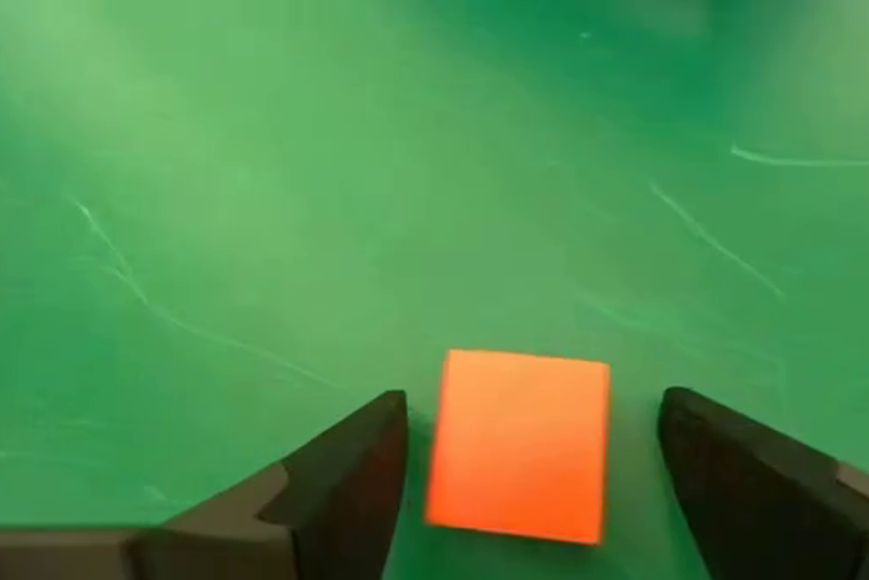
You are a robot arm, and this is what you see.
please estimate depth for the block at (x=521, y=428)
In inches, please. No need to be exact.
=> Around 4 in.
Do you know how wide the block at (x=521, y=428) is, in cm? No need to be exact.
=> Best guess: 3 cm.
